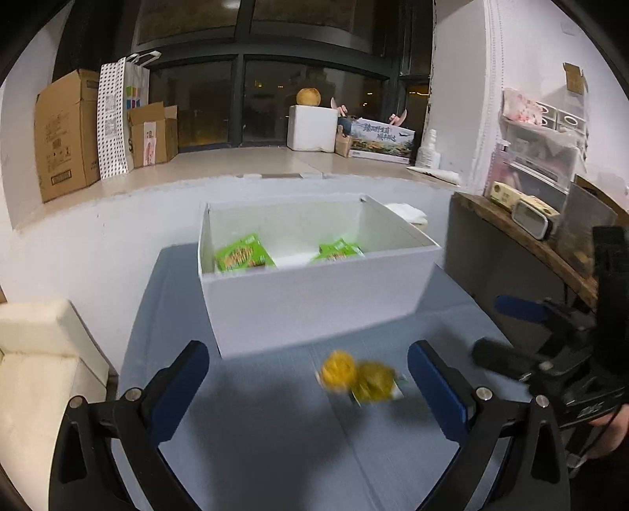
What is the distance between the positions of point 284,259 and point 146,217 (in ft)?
1.06

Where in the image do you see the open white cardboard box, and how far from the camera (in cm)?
(314,298), 24.4 cm

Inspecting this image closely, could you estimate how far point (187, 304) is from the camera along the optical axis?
1.064ft

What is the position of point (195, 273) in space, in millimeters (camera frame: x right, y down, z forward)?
(-199, 3, 386)

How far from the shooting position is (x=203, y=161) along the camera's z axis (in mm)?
611

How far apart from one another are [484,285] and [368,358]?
1.27 metres

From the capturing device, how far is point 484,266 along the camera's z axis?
1009 mm

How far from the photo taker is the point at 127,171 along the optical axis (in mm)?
547

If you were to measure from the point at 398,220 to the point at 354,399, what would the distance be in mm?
266

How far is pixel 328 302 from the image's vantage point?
25.6 cm

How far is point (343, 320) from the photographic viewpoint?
11.36 inches

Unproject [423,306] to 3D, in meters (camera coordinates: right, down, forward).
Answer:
(0.185, 0.056, 0.364)

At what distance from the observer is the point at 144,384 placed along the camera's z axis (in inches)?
8.19

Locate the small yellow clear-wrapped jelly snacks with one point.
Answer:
(360, 377)

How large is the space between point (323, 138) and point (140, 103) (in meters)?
0.74

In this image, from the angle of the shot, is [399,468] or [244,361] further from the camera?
[244,361]

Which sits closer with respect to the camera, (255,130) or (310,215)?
(310,215)

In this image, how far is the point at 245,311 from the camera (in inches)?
8.76

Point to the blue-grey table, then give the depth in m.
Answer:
[244, 440], 0.184 m

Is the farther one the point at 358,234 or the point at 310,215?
the point at 358,234
